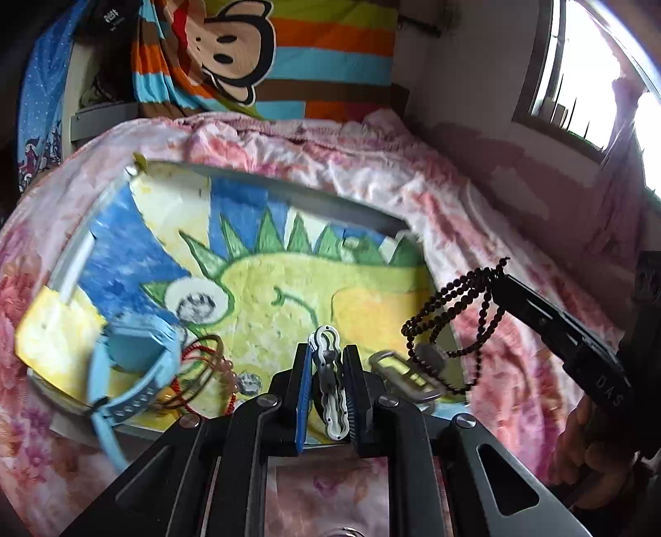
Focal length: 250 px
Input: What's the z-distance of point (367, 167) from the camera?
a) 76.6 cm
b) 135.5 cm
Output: a)
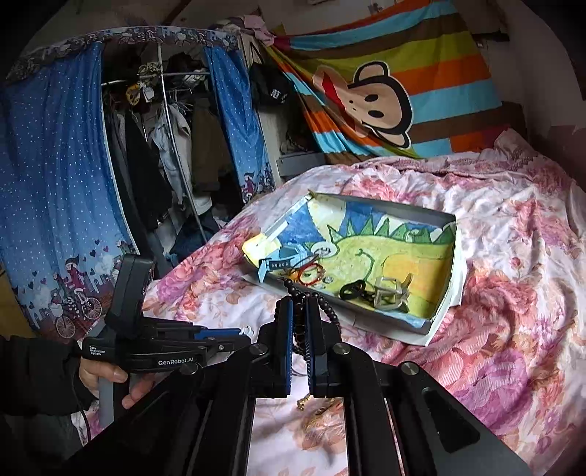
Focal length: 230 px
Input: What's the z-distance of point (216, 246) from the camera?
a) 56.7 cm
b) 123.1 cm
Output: a)
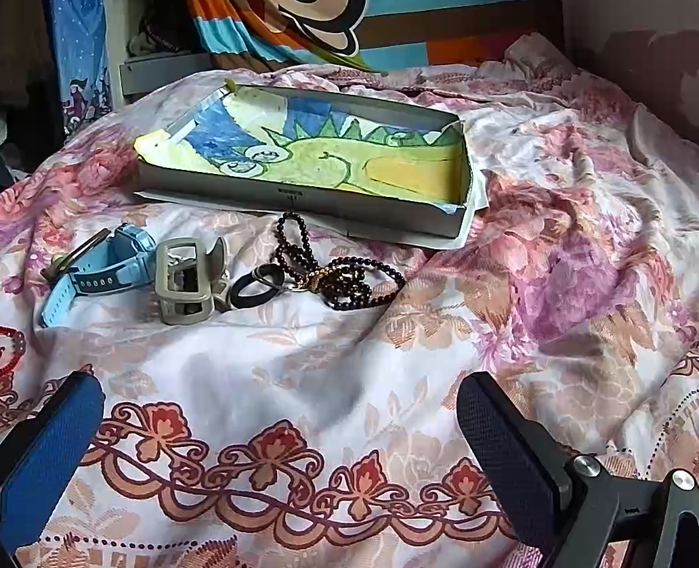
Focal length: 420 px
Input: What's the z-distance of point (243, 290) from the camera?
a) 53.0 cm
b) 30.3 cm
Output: b)
